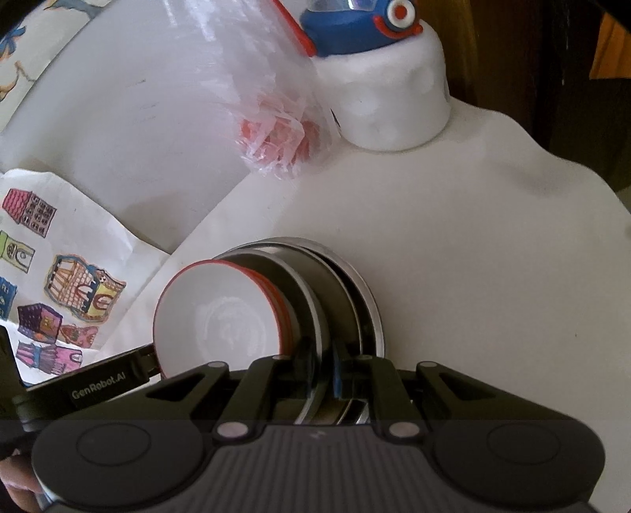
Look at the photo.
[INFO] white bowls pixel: <221, 324>
